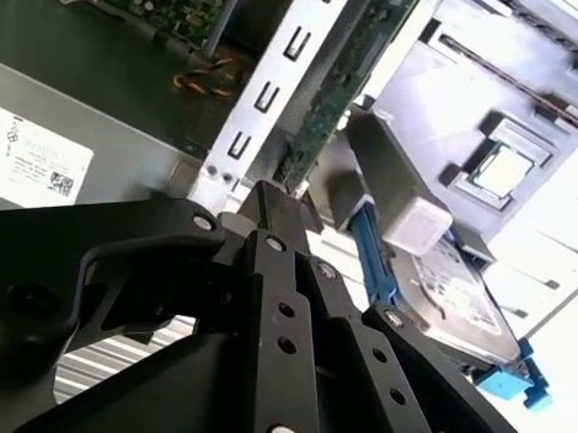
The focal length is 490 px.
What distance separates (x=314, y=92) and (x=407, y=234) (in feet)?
0.468

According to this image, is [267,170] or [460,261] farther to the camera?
[460,261]

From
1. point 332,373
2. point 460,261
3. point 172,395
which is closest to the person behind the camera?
point 172,395

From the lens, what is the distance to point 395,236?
0.251 metres

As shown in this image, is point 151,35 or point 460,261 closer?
point 151,35

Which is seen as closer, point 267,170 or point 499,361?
point 499,361

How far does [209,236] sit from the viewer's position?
113 mm

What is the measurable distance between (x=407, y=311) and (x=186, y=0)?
0.770 feet

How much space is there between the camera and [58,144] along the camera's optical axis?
0.203m

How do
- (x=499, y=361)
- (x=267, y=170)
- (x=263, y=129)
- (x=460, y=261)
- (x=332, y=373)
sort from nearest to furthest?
(x=332, y=373), (x=263, y=129), (x=499, y=361), (x=267, y=170), (x=460, y=261)

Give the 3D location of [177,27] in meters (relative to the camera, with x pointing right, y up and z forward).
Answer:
(-0.073, 0.124, 0.315)

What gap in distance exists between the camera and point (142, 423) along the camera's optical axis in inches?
2.44

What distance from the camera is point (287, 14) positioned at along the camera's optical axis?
16.8cm

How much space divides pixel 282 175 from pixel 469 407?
9.77 inches

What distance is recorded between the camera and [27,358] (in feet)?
0.206

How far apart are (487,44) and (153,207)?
1.004 feet

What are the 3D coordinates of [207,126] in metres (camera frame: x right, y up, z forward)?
(-0.041, 0.045, 0.241)

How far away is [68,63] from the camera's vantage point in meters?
0.218

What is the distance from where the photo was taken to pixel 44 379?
6.8 centimetres

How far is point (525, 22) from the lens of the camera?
1.095ft

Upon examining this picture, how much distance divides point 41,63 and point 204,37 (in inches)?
5.42

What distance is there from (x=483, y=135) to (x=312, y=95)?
0.133 meters

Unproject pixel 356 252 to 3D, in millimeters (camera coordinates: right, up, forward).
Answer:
(58, -32, 432)
